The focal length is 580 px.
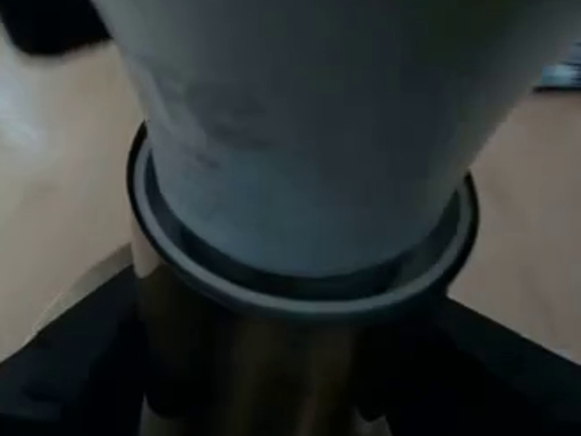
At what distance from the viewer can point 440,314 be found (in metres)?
0.086

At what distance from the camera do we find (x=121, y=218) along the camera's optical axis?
0.681 feet

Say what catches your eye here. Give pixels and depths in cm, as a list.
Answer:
- brass-coloured socket tube (255, 383): 7.9 cm

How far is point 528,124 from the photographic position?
267 millimetres

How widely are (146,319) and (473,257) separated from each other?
0.142 meters

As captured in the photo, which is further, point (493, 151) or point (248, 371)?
point (493, 151)

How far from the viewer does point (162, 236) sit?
0.069 metres

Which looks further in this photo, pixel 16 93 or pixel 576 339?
pixel 16 93

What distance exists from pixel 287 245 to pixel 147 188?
0.019 meters

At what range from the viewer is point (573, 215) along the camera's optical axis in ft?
0.721

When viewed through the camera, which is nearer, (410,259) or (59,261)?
(410,259)

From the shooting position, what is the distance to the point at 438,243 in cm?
7.3

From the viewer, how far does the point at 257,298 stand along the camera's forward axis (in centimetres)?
6.8

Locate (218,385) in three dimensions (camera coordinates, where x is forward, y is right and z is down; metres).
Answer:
(0.081, -0.010, 0.024)

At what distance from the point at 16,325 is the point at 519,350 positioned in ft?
0.476

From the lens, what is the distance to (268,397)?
0.266ft

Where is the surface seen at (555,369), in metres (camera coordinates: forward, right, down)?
(0.072, 0.030, 0.018)
